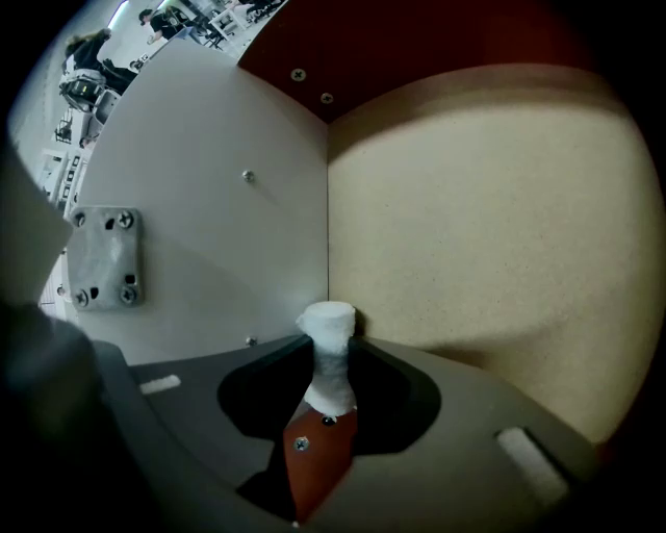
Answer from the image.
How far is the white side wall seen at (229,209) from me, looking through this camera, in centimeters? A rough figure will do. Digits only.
8
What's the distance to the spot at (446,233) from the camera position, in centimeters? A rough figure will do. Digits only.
8
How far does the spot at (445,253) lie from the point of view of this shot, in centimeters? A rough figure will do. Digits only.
8
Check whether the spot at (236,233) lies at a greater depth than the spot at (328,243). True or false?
false
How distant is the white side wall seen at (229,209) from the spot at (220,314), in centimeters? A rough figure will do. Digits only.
6
